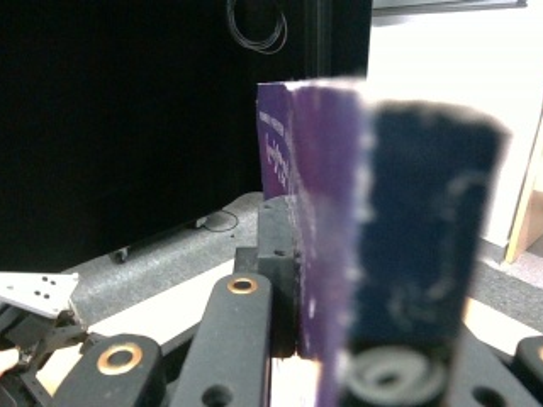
How far is the spot at pixel (65, 50) from where the picture was taken? Answer in a sentence.
The scene depth at the spot at pixel (65, 50) is 107 cm.
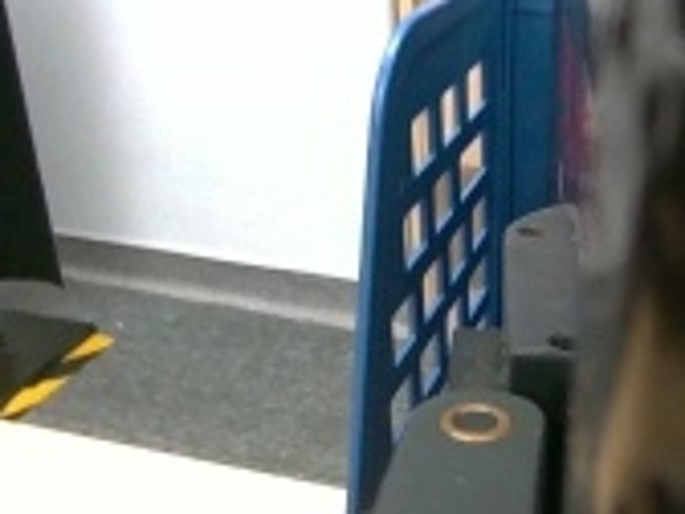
How far is the spot at pixel (299, 46) from where the picture was taken? Answer in a sentence.
The scene depth at the spot at pixel (299, 46) is 150 cm.
